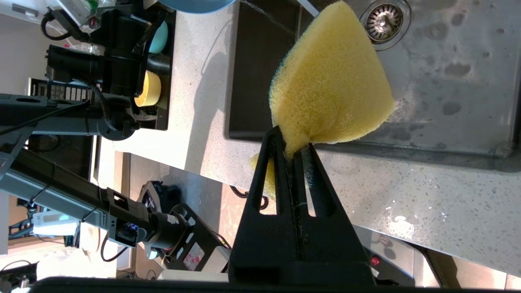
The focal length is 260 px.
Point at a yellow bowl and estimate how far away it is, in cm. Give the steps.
Position in the image: (149, 98)
Endpoints: (143, 106), (156, 74)
Size in the image = √((156 − 143)² + (106 − 74)²) = 35 px
Actual size ≈ 11.1 cm
Distance = focal length × actual size ÷ size in the image = 260 × 11.1 ÷ 35 = 82.5 cm
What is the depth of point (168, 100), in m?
0.830
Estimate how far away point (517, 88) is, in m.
0.425
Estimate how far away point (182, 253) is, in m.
0.702
